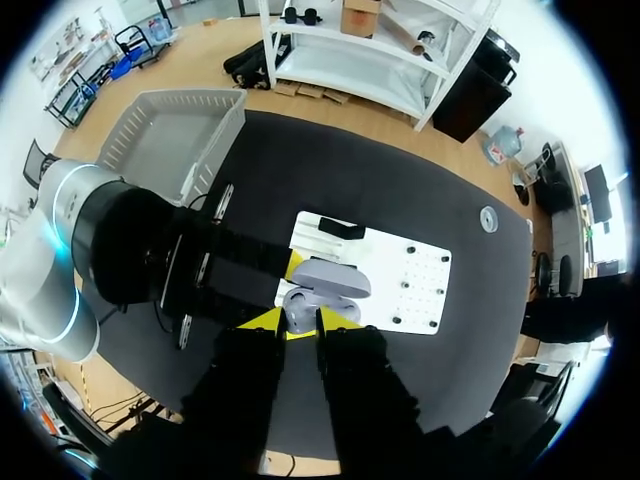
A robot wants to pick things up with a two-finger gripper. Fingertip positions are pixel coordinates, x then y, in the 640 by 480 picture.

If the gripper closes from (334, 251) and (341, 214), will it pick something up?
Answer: Yes

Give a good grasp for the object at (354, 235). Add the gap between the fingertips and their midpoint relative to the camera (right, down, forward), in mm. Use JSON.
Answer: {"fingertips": [[335, 245], [341, 220]], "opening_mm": 42, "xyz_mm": [49, -2, 333]}

